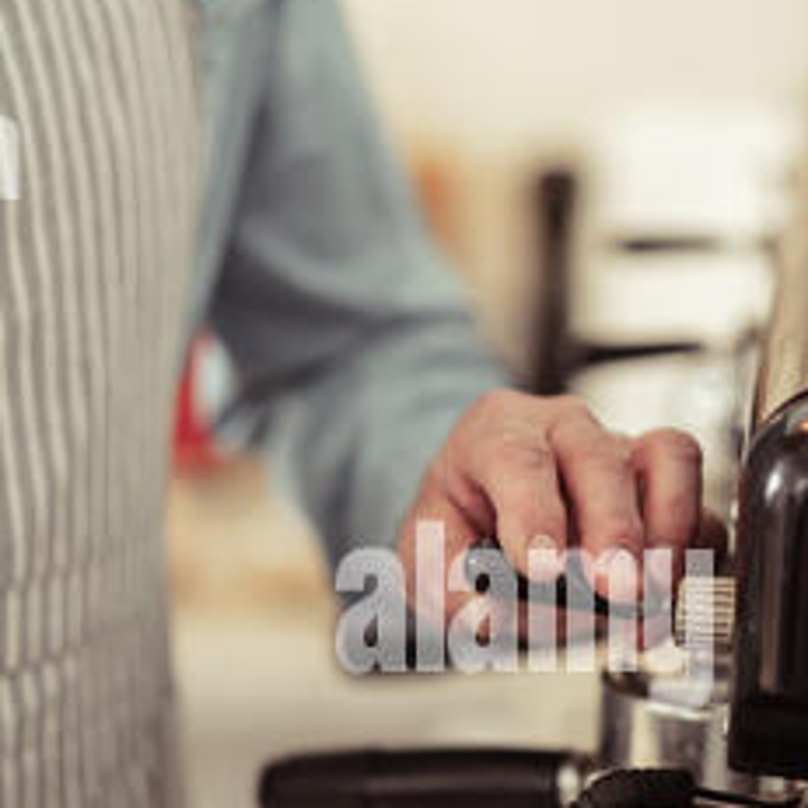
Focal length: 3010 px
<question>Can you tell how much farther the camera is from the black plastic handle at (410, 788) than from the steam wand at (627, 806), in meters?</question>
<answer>Roughly 0.22 meters</answer>
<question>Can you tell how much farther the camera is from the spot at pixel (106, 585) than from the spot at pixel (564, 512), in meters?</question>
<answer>Roughly 0.34 meters</answer>
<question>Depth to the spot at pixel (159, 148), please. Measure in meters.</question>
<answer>Roughly 1.39 meters</answer>
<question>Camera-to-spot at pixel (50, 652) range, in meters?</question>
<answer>Roughly 1.38 meters</answer>
